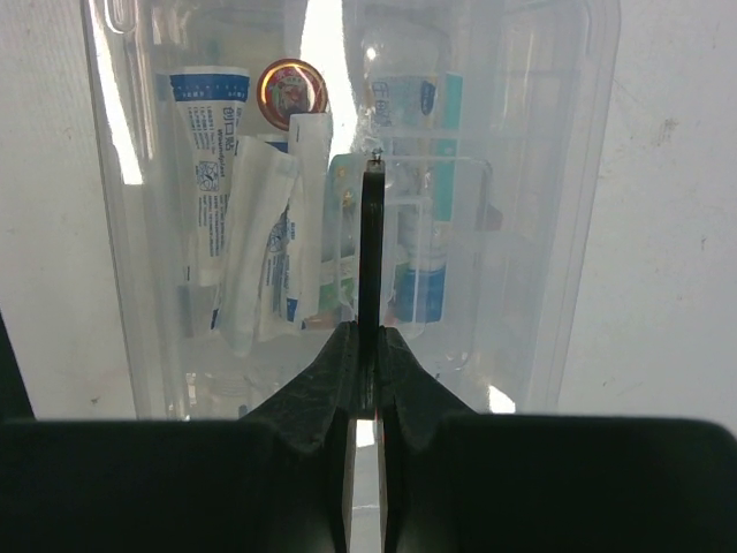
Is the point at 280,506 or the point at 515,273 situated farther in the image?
the point at 515,273

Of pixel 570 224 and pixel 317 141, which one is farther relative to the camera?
pixel 570 224

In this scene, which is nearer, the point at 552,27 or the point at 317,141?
the point at 317,141

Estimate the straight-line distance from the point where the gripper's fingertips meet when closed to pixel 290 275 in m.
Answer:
0.060

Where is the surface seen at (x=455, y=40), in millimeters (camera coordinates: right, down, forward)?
(52, -140, 294)

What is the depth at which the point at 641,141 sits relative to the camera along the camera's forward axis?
0.344 m

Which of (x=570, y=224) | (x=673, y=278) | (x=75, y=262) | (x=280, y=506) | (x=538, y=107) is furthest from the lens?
(x=673, y=278)

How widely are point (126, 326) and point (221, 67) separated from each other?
200 millimetres

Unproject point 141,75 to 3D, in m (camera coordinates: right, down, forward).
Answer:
(-0.122, -0.108, 0.267)

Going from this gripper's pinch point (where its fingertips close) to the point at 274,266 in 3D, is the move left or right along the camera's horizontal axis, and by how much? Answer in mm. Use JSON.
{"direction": "left", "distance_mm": 36}

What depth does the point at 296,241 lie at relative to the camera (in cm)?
19.5

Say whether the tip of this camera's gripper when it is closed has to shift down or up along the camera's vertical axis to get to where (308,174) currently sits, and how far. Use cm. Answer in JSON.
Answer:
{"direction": "up", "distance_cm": 5.6}

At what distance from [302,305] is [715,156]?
0.339 meters

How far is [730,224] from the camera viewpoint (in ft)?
1.264

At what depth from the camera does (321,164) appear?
0.616ft

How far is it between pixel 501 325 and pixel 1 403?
339 millimetres

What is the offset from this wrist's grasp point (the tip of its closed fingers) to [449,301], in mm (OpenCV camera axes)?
(59, 0, 208)

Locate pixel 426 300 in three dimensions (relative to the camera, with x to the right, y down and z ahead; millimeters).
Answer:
(41, 17, 352)

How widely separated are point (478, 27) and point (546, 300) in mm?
196

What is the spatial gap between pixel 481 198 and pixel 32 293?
284 mm

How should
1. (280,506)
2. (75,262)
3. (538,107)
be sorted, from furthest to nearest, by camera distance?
1. (538,107)
2. (75,262)
3. (280,506)

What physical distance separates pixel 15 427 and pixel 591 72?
360 mm

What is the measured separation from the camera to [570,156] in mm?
336

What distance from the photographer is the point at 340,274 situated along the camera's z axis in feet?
0.672

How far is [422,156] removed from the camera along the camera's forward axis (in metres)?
0.315

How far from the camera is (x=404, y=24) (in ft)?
0.937

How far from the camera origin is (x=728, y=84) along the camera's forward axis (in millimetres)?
342
